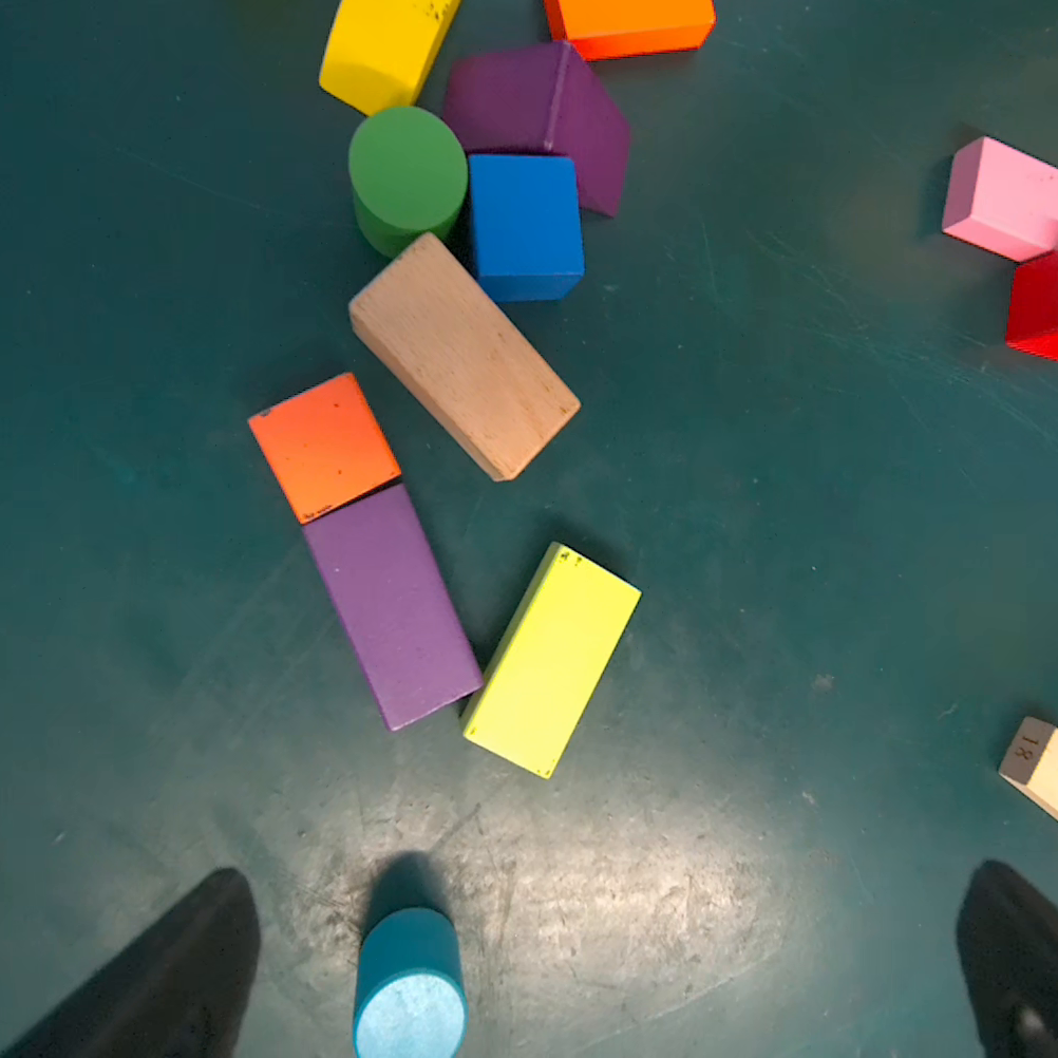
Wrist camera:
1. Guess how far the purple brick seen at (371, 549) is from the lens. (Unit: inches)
Roughly 7.7 inches.
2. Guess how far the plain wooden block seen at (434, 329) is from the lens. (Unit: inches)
Roughly 7.3 inches.
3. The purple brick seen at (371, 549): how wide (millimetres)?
Somewhere near 29 millimetres.
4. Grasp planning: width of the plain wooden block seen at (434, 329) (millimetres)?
31 millimetres
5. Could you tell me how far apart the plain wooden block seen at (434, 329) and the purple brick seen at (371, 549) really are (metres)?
Around 0.059 metres.
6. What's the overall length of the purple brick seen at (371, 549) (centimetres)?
Somewhere around 5.9 centimetres.
